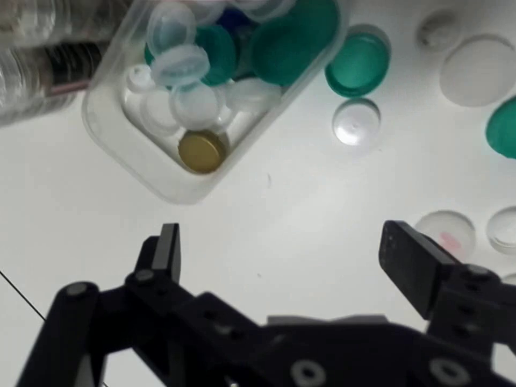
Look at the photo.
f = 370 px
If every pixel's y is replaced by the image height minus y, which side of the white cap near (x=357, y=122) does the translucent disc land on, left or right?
Right.
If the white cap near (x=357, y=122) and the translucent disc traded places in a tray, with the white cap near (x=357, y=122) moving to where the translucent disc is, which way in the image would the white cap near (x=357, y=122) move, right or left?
Right.
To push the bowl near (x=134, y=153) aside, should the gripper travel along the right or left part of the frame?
Left.
